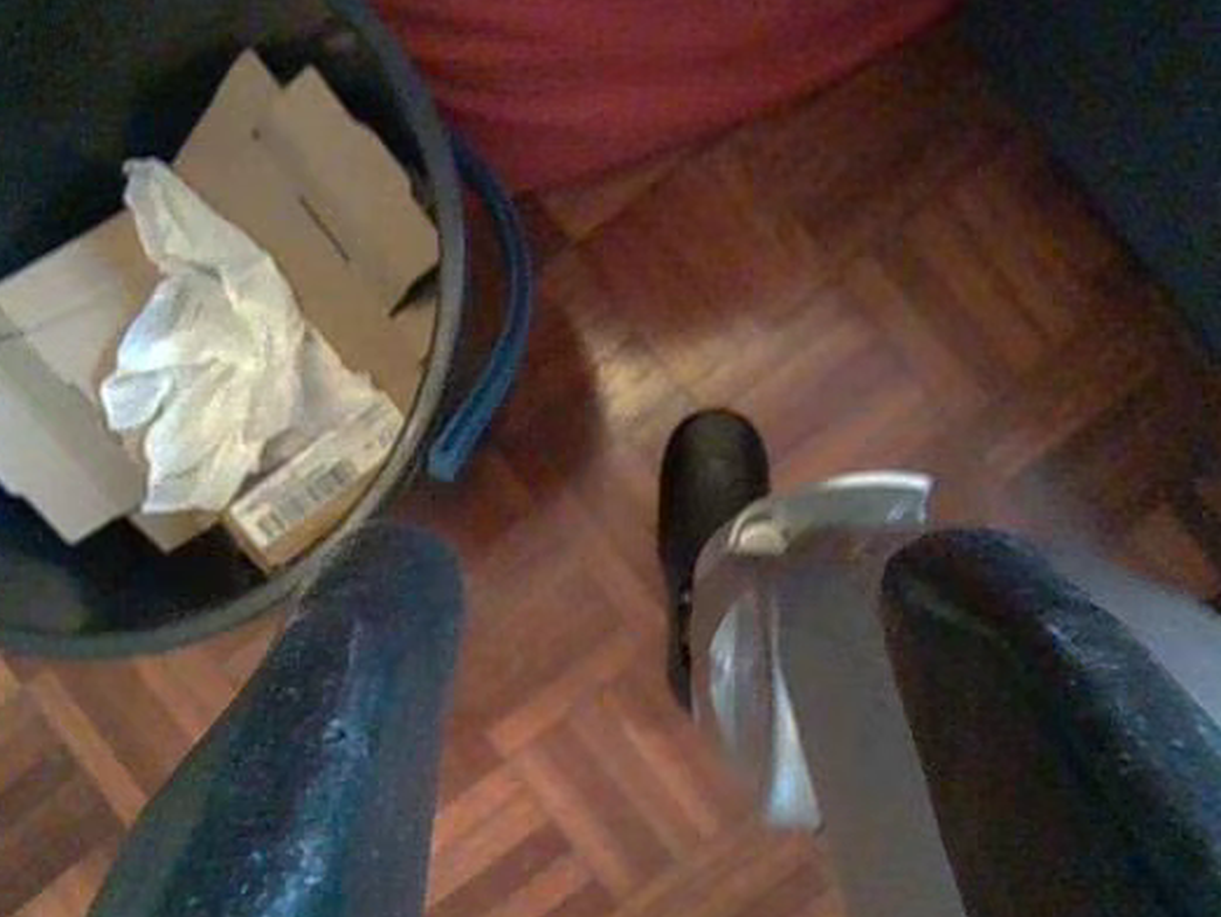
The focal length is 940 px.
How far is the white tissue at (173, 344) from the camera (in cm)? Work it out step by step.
Real size ~ 11.2 cm
Endpoints: (103, 401), (274, 263)
Size in the image = sqrt((274 - 103)**2 + (401 - 263)**2) = 220 px
Depth = focal length * real size / size in the image = 940 * 11.2 / 220 = 47.9 cm
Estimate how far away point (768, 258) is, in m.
0.619
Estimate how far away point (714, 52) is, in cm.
50.5
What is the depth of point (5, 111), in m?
0.433
